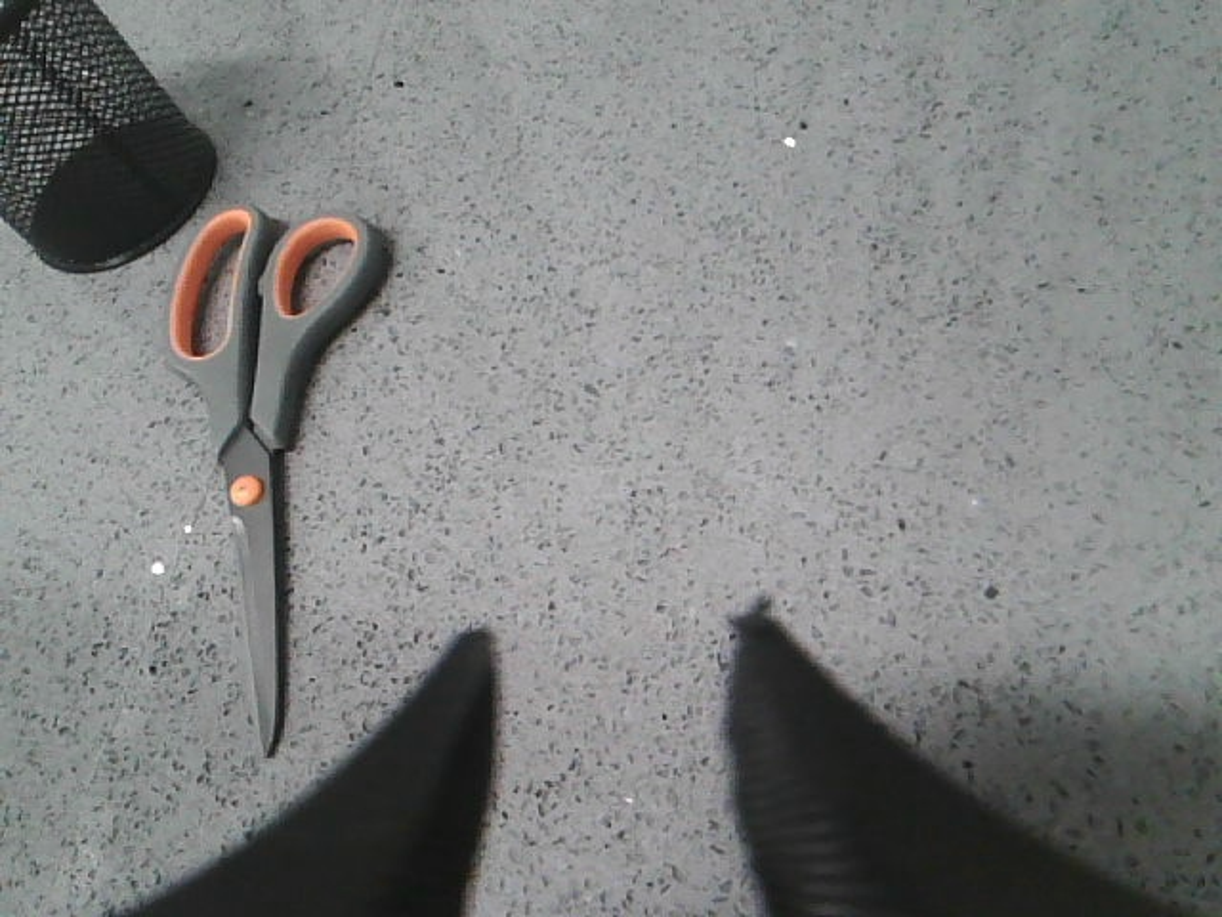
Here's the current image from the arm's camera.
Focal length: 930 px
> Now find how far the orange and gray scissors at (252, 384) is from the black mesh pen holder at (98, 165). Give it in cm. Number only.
11.8
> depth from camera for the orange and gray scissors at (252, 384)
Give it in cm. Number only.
31.3
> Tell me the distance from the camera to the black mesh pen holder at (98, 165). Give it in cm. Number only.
35.2
